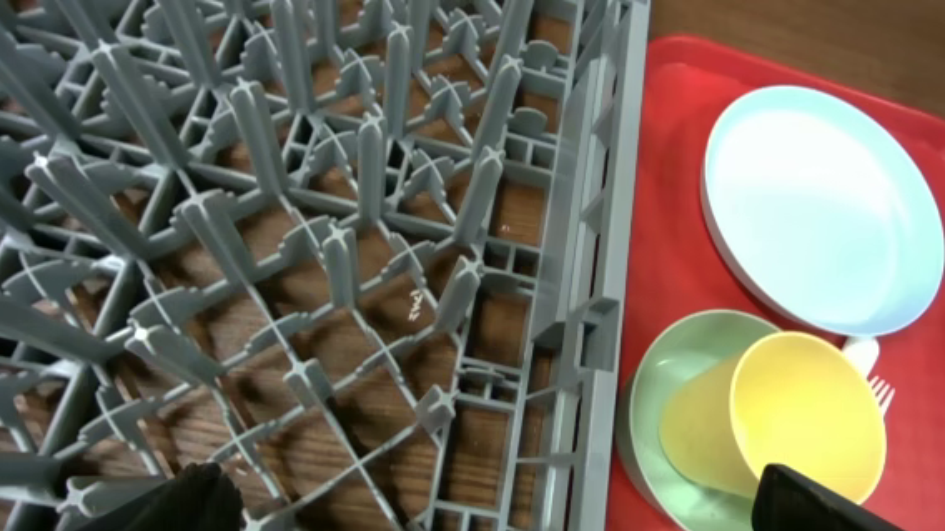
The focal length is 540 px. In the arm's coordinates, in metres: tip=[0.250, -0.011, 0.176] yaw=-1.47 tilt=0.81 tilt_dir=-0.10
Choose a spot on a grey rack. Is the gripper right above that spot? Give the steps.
Grey rack: at (193, 102)
Spot straight below the gripper: (416, 487)
Error right in the image ≈ -0.133 m
Error up in the image ≈ 0.195 m
Image right, in the arm's axes = (cos(yaw), sin(yaw)) = (cos(-1.47), sin(-1.47)) = (0.101, -0.995)
Image up, in the arm's axes = (-sin(yaw), cos(yaw)) = (0.995, 0.101)
Move = error right * image right + error up * image up = -0.133 * (0.101, -0.995) + 0.195 * (0.995, 0.101) = (0.181, 0.152) m
Target = tip + move = (0.250, -0.011) + (0.181, 0.152) = (0.431, 0.141) m
Distance to move = sqrt(0.181^2 + 0.152^2) = 0.236 m
Lined up (within 0.02 m)? 0.236 >= 0.02, so no
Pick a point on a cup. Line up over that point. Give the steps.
Cup: at (779, 408)
Spot straight below the gripper: (416, 487)
Error right in the image ≈ 0.178 m
Error up in the image ≈ 0.040 m
Image right, in the arm's axes = (cos(yaw), sin(yaw)) = (cos(-1.47), sin(-1.47)) = (0.101, -0.995)
Image up, in the arm's axes = (-sin(yaw), cos(yaw)) = (0.995, 0.101)
Move = error right * image right + error up * image up = 0.178 * (0.101, -0.995) + 0.040 * (0.995, 0.101) = (0.058, -0.173) m
Target = tip + move = (0.250, -0.011) + (0.058, -0.173) = (0.308, -0.184) m
Distance to move = sqrt(0.058^2 + (-0.173)^2) = 0.182 m
Lined up already (within 0.02 m)? 0.182 >= 0.02, so no
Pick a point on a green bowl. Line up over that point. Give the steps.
Green bowl: at (712, 333)
Spot straight below the gripper: (416, 487)
Error right in the image ≈ 0.155 m
Error up in the image ≈ 0.083 m
Image right, in the arm's axes = (cos(yaw), sin(yaw)) = (cos(-1.47), sin(-1.47)) = (0.101, -0.995)
Image up, in the arm's axes = (-sin(yaw), cos(yaw)) = (0.995, 0.101)
Move = error right * image right + error up * image up = 0.155 * (0.101, -0.995) + 0.083 * (0.995, 0.101) = (0.098, -0.146) m
Target = tip + move = (0.250, -0.011) + (0.098, -0.146) = (0.348, -0.157) m
Distance to move = sqrt(0.098^2 + (-0.146)^2) = 0.176 m
Lined up already (within 0.02 m)? 0.176 >= 0.02, so no
